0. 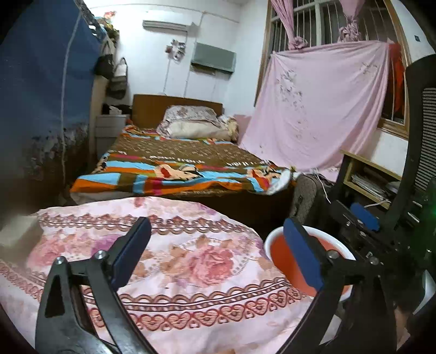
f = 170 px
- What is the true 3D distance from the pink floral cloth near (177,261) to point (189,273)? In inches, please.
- 1.1 inches
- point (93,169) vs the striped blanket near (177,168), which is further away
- point (93,169)
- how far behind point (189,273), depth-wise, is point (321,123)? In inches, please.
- 33.9 inches
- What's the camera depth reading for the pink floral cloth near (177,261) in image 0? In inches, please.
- 8.9 inches
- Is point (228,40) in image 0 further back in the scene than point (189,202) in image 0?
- yep
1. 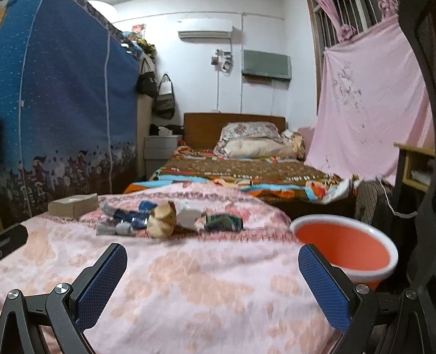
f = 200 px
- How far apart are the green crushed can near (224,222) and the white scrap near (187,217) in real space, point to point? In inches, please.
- 2.6 inches
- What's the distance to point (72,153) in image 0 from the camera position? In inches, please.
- 39.8 inches
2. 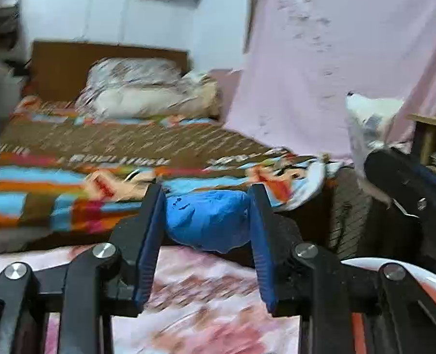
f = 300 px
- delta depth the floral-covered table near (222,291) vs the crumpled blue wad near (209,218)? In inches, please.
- 8.1 inches
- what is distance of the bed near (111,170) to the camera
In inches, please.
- 38.9 inches
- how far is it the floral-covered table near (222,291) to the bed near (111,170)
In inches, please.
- 30.7 inches
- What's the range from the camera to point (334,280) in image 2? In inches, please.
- 2.8 inches
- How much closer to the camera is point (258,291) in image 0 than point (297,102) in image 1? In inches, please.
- 89.0 inches
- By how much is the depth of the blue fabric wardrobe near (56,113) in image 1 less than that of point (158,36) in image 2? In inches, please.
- 66.9 inches
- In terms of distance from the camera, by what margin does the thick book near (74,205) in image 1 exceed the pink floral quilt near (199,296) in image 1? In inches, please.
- 7.3 inches
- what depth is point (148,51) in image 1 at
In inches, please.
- 94.6 inches
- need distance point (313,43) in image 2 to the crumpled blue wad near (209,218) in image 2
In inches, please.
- 61.8 inches
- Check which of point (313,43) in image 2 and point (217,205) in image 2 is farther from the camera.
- point (313,43) in image 2
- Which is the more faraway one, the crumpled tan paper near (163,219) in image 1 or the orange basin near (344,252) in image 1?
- the orange basin
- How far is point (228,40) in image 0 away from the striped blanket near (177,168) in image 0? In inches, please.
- 104.7 inches
